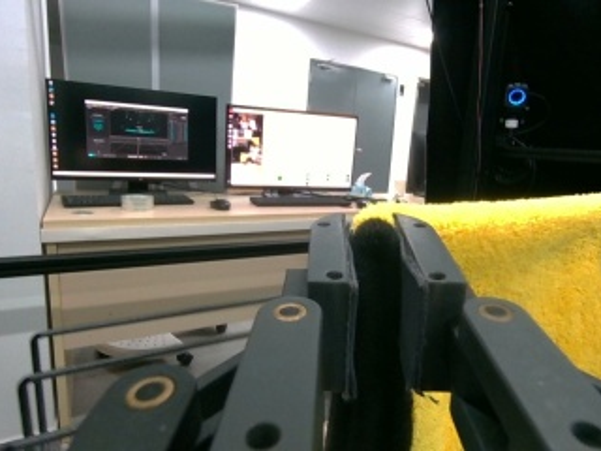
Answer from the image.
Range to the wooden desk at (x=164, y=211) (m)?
1.46 metres
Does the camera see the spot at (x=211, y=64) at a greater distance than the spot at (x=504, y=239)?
Yes
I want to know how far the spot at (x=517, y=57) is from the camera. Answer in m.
1.41 metres
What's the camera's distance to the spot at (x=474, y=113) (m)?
1.43 metres
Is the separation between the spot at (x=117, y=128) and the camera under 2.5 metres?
Yes
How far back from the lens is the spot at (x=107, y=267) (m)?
1.01 metres
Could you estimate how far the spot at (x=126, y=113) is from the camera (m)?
1.62 metres
